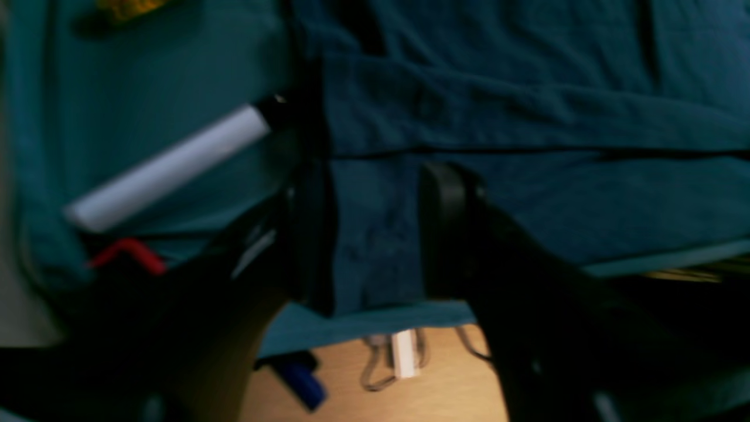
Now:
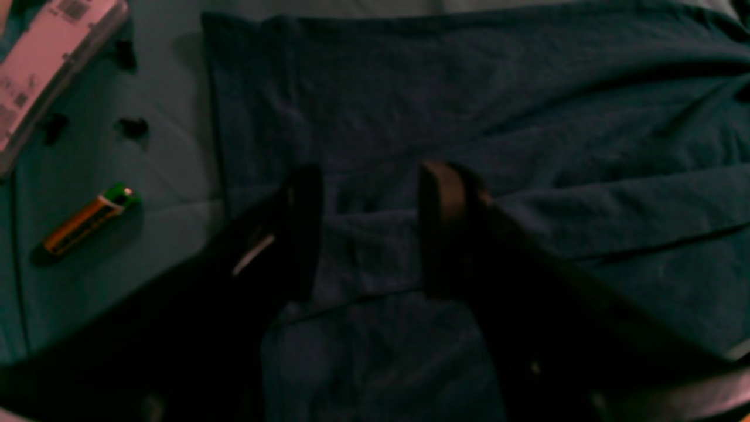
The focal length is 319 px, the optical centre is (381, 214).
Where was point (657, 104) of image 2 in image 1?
[664, 38]
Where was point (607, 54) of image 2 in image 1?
out of view
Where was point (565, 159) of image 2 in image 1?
[594, 64]
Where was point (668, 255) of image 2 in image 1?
[647, 160]
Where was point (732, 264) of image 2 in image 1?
[686, 177]
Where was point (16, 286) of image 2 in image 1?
[48, 57]
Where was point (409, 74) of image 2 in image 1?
out of view
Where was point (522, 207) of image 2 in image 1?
[556, 95]
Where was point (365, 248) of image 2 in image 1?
[427, 99]
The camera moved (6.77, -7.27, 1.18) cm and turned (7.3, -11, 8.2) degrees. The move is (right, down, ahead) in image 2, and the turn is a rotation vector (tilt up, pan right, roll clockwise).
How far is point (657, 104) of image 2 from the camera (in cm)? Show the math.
In image 1: (664, 38)
Lens distortion: small
With the camera's turn undone = (664, 38) rotated by (-7.3, 11, -8.2) degrees = (735, 11)
Shift in y = 11 − 104 = -93 px
Pixels from centre = 11 − 214 = -203 px
Depth = (focal length × move down − pixels from centre × move ahead) / shift = (319 × (-7.27) − (-203) × 1.18) / (-93) = (-2319.13 − (-239.54)) / (-93) = -2079.59 / (-93) = 22.4 cm
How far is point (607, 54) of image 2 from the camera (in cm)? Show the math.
In image 1: out of view, so can't triangulate
Depth by eye ≈ 21.8 cm
